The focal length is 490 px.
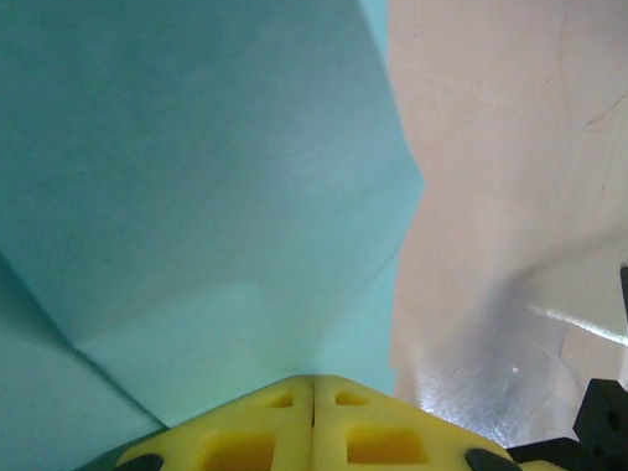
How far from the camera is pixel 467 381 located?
0.151 meters

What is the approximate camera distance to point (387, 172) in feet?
0.292

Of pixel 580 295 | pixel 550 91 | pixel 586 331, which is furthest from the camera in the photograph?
pixel 586 331

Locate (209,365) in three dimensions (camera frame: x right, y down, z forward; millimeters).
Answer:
(-16, 19, 73)

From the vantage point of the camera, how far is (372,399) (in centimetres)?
8.0

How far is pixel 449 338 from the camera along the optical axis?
13.2 centimetres

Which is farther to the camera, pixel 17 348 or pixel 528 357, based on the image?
pixel 528 357

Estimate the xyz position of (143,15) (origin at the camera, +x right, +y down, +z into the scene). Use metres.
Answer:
(-0.018, -0.023, 0.050)

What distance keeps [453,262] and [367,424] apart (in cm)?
5.8

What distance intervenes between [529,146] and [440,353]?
6.0 centimetres

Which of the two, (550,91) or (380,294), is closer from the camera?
(380,294)

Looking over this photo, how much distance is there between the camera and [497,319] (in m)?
0.153

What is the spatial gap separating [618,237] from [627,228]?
0.044ft

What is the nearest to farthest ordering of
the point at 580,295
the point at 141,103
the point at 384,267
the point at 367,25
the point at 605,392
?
1. the point at 141,103
2. the point at 367,25
3. the point at 384,267
4. the point at 605,392
5. the point at 580,295

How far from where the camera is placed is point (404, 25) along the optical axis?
8.1 cm

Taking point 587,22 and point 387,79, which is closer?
point 387,79

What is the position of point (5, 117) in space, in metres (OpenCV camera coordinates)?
(-0.029, -0.011, 0.044)

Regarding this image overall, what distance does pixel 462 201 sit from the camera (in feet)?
0.372

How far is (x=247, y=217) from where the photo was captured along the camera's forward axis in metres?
0.069

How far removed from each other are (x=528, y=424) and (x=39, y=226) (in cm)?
22.7

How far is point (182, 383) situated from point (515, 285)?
11.8 cm

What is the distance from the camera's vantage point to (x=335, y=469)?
0.061m

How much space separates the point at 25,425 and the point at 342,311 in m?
0.054
